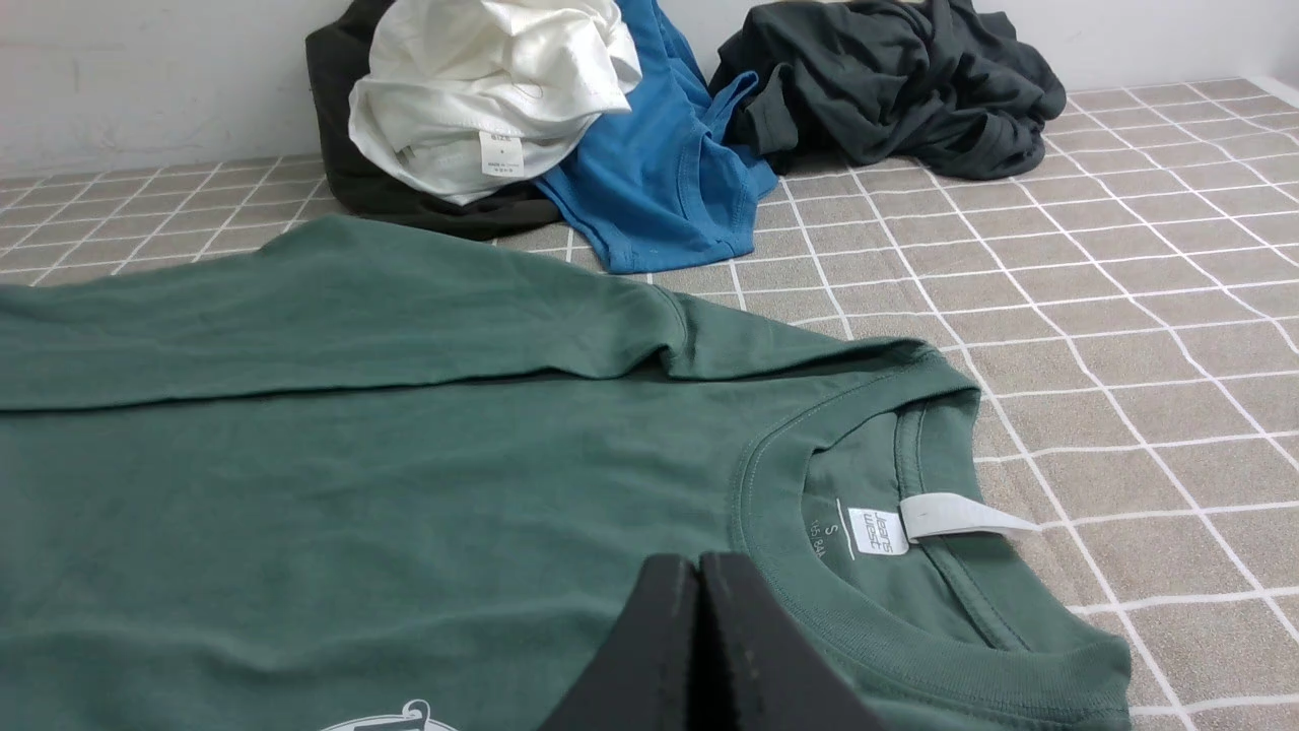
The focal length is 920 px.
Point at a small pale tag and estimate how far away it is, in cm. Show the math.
Location: (877, 526)
Edge pixels: (852, 530), (904, 533)
Size in the image = √((904 − 852)² + (533 − 530)²) = 52 px
Real size ≈ 1.9 cm
Distance from the camera = focal length × real size ÷ size in the image = 920 × 1.9 ÷ 52 = 33.6 cm
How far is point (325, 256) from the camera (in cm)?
52.6
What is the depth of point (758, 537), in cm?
34.3
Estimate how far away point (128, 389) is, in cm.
45.9
